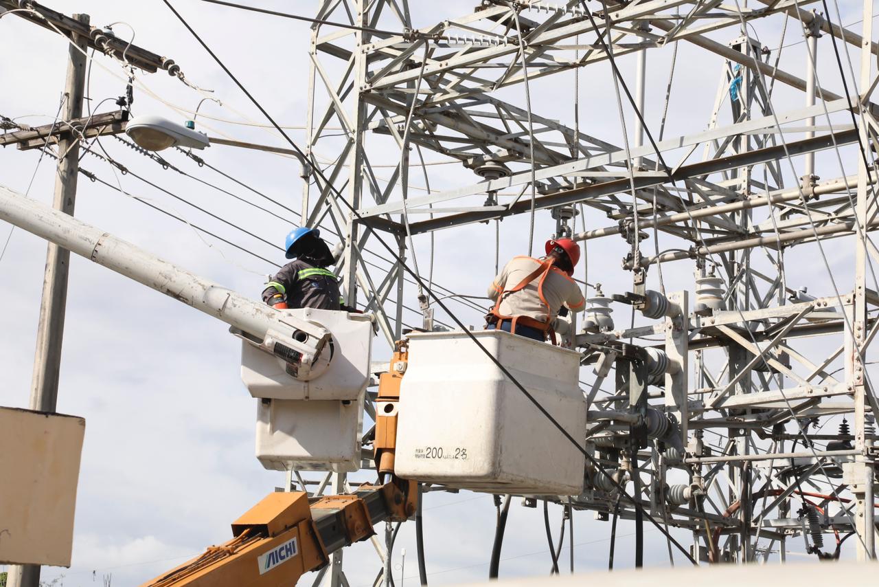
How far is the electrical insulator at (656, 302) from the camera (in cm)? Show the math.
Edges: (659, 292), (652, 318)
Real size ≈ 28.3 cm
Apparent size = √((659 − 652)² + (318 − 292)²) = 27 px
Focal length ≈ 1260 px
Depth = focal length × real size / apparent size = 1260 × 28.3 / 27 = 1320.7 cm
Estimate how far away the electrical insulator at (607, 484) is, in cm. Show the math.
Edges: (592, 478), (623, 478)
Real size ≈ 33.7 cm
Apparent size = 623 − 592 = 31 px
Depth = focal length × real size / apparent size = 1260 × 33.7 / 31 = 1369.7 cm
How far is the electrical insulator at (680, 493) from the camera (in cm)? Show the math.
Edges: (666, 494), (692, 494)
Real size ≈ 31.6 cm
Apparent size = 692 − 666 = 26 px
Depth = focal length × real size / apparent size = 1260 × 31.6 / 26 = 1531.4 cm
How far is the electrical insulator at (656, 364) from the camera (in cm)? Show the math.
Edges: (656, 348), (660, 386)
Real size ≈ 39.2 cm
Apparent size = √((660 − 656)² + (386 − 348)²) = 38 px
Depth = focal length × real size / apparent size = 1260 × 39.2 / 38 = 1299.8 cm
